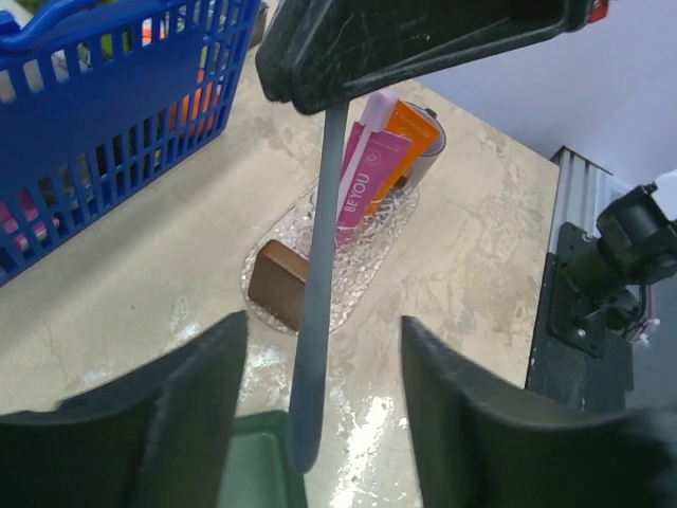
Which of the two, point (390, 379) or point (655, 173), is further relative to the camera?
point (655, 173)

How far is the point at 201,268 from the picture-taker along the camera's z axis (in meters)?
0.385

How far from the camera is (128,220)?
1.269ft

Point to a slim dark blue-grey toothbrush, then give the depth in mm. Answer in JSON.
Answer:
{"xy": [317, 295], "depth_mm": 121}

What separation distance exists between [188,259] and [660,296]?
61.2 cm

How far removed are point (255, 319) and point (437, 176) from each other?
13.03 inches

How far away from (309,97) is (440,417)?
7.9 cm

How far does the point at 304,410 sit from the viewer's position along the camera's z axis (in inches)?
4.79

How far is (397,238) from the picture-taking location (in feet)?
1.578

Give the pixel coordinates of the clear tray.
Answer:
[361, 277]

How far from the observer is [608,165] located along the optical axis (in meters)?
0.701

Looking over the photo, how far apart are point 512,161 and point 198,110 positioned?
47.8 cm

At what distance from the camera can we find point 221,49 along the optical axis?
36.3 cm

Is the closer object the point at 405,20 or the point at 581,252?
the point at 405,20

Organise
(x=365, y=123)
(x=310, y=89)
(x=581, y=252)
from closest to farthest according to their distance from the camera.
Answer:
(x=310, y=89) → (x=365, y=123) → (x=581, y=252)

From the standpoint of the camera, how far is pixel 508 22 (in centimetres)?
11.5

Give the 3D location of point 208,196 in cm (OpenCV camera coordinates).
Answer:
(-14.3, -6.4, 43.1)

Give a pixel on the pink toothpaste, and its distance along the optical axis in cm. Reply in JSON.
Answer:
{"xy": [365, 184], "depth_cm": 33.8}

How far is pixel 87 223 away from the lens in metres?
0.363

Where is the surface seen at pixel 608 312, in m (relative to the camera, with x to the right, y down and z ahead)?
(0.324, 0.068, 0.503)
